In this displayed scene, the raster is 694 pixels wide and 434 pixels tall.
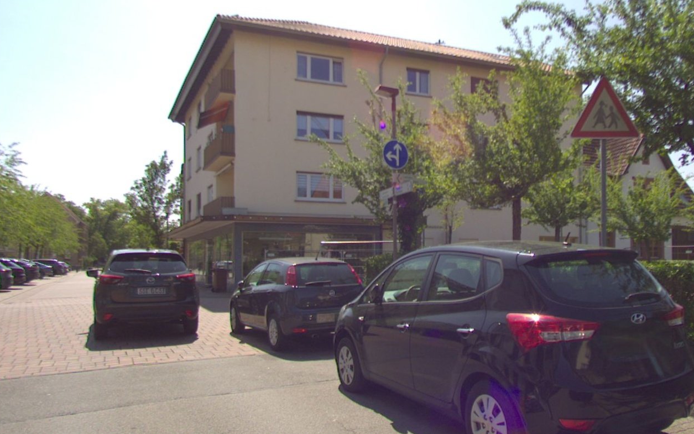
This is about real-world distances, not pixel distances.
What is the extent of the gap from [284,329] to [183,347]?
8.49 feet

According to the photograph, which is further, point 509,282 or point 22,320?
point 22,320

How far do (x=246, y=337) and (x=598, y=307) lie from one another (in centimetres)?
832

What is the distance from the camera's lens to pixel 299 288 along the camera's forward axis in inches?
359

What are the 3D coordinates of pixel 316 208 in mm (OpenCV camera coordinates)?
(-1434, -391, 26853)

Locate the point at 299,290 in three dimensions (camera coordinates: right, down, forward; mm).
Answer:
(-758, 1156, 9001)

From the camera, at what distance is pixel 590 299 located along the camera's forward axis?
13.9 ft

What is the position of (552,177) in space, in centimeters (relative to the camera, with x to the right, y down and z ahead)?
(340, -64, 887)

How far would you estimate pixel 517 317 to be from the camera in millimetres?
3616

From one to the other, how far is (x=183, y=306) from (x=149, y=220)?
102 ft

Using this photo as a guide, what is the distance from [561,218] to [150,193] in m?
31.6

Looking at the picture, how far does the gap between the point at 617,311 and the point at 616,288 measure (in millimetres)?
217

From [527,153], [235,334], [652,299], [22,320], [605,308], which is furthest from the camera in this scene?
[22,320]

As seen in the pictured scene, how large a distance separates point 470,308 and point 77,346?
29.0 ft

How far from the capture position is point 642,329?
11.6 ft

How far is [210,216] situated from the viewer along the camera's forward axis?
91.2ft

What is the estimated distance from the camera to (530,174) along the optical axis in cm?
889

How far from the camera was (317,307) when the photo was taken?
879cm

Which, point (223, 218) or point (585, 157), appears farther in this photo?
point (223, 218)

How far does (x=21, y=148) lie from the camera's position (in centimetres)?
3949

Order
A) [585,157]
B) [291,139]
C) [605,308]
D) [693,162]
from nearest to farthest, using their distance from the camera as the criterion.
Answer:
[605,308], [693,162], [585,157], [291,139]

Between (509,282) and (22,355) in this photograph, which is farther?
(22,355)

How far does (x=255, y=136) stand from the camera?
86.5 ft
